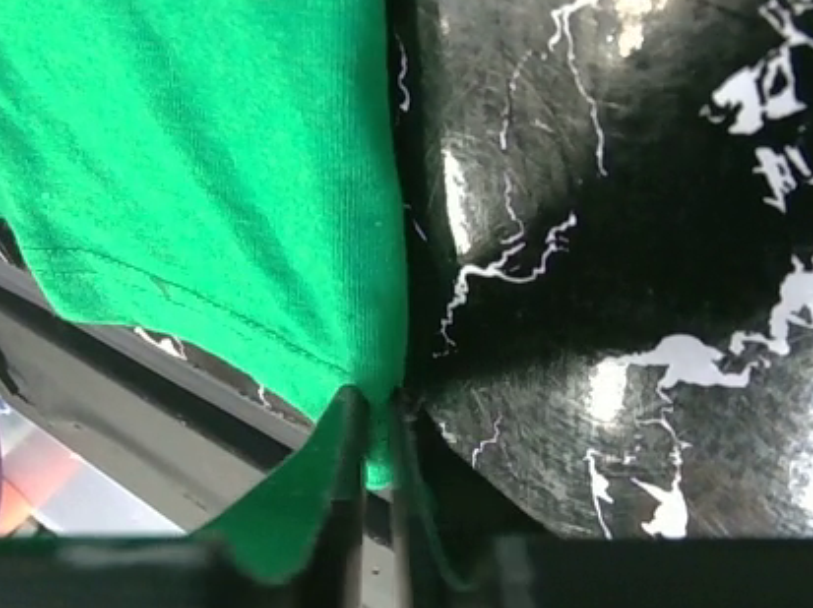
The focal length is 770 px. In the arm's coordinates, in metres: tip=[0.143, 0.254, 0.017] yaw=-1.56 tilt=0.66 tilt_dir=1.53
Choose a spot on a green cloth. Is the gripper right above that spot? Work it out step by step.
Green cloth: pixel (105, 38)
Where the gripper would land: (376, 402)
Offset right in the picture: about -0.055 m
Offset up in the picture: about 0.059 m
Picture right, in the arm's axes = (cos(yaw), sin(yaw)) = (cos(-1.56), sin(-1.56)) = (0.011, -1.000)
Picture up, in the arm's axes = (-sin(yaw), cos(yaw)) = (1.000, 0.011)
Move = offset right * picture right + offset up * picture up = -0.055 * (0.011, -1.000) + 0.059 * (1.000, 0.011) = (0.058, 0.056) m
New position = tip + move = (0.143, 0.254) + (0.058, 0.056) = (0.201, 0.310) m
Distance to move = sqrt(0.058^2 + 0.056^2) = 0.081 m
Lined up (within 0.02 m)? 0.081 >= 0.02, so no
